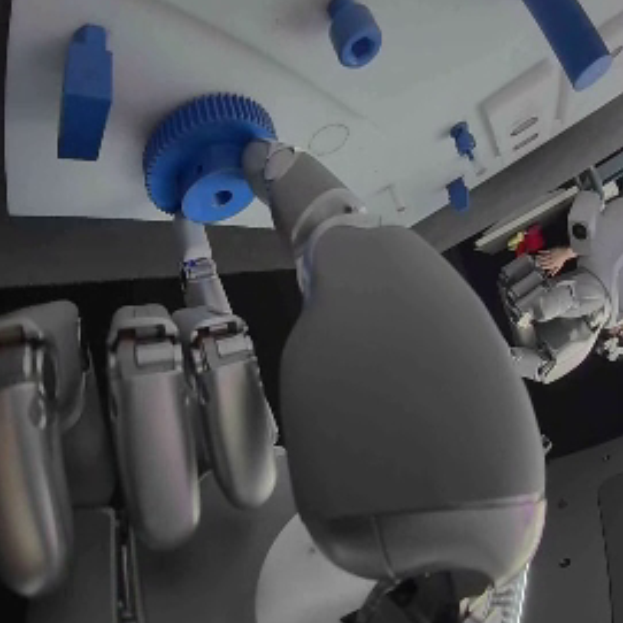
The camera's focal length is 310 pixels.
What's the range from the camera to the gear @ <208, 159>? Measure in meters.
Approximately 0.112 m.
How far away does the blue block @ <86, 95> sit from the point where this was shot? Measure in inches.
Approximately 2.0 in.
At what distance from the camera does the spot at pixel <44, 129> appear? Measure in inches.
Approximately 2.9 in.
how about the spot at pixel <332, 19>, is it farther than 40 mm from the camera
Yes.
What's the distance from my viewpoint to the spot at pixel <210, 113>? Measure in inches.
Approximately 3.9 in.
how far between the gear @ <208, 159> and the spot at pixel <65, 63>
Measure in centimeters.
Approximately 6.2 cm.
